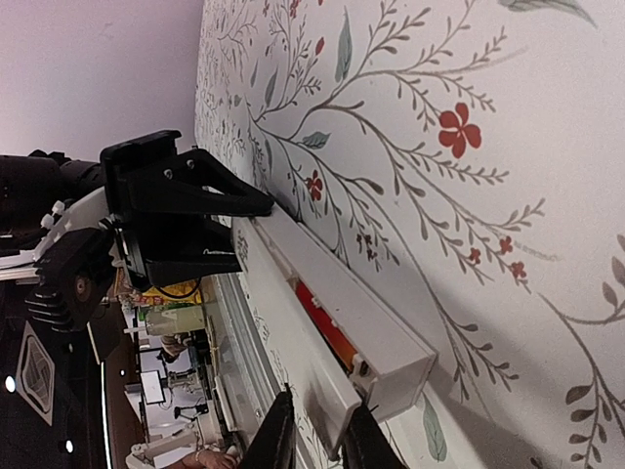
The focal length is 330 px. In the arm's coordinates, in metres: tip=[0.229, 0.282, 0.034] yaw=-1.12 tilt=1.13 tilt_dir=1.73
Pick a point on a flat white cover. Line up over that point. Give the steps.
Flat white cover: at (293, 342)
Where the gripper would land: (402, 371)
Offset right in the image ≈ -0.018 m
Offset up in the image ≈ 0.013 m
Image right, in the arm's axes = (cos(yaw), sin(yaw)) = (cos(-1.12), sin(-1.12)) = (0.436, -0.900)
Image up, in the arm's axes = (-sin(yaw), cos(yaw)) = (0.900, 0.436)
Move = offset right * image right + offset up * image up = -0.018 * (0.436, -0.900) + 0.013 * (0.900, 0.436) = (0.004, 0.022) m
Target = tip + move = (0.229, 0.282) + (0.004, 0.022) = (0.233, 0.304) m
Distance to move = sqrt(0.004^2 + 0.022^2) = 0.022 m
Lined up before the move (within 0.02 m)? 0.022 >= 0.02, so no
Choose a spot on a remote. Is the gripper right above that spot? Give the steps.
Remote: at (342, 293)
Where the gripper would land: (402, 371)
Offset right in the image ≈ -0.019 m
Offset up in the image ≈ 0.027 m
Image right, in the arm's axes = (cos(yaw), sin(yaw)) = (cos(-1.12), sin(-1.12)) = (0.436, -0.900)
Image up, in the arm's axes = (-sin(yaw), cos(yaw)) = (0.900, 0.436)
Move = offset right * image right + offset up * image up = -0.019 * (0.436, -0.900) + 0.027 * (0.900, 0.436) = (0.016, 0.029) m
Target = tip + move = (0.229, 0.282) + (0.016, 0.029) = (0.245, 0.311) m
Distance to move = sqrt(0.016^2 + 0.029^2) = 0.033 m
Lined up (within 0.02 m)? 0.033 >= 0.02, so no
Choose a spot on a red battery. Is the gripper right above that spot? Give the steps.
Red battery: at (325, 320)
Where the gripper would land: (402, 371)
Offset right in the image ≈ -0.012 m
Offset up in the image ≈ 0.021 m
Image right, in the arm's axes = (cos(yaw), sin(yaw)) = (cos(-1.12), sin(-1.12)) = (0.436, -0.900)
Image up, in the arm's axes = (-sin(yaw), cos(yaw)) = (0.900, 0.436)
Move = offset right * image right + offset up * image up = -0.012 * (0.436, -0.900) + 0.021 * (0.900, 0.436) = (0.014, 0.020) m
Target = tip + move = (0.229, 0.282) + (0.014, 0.020) = (0.243, 0.302) m
Distance to move = sqrt(0.014^2 + 0.020^2) = 0.024 m
Lined up (within 0.02 m)? 0.024 >= 0.02, so no
